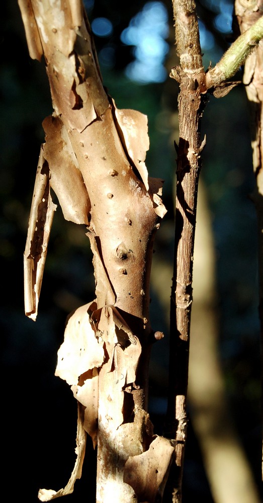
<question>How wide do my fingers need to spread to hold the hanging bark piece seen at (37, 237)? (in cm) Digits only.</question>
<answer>0.9</answer>
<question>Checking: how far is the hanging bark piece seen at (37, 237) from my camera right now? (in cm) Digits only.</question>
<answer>25.5</answer>
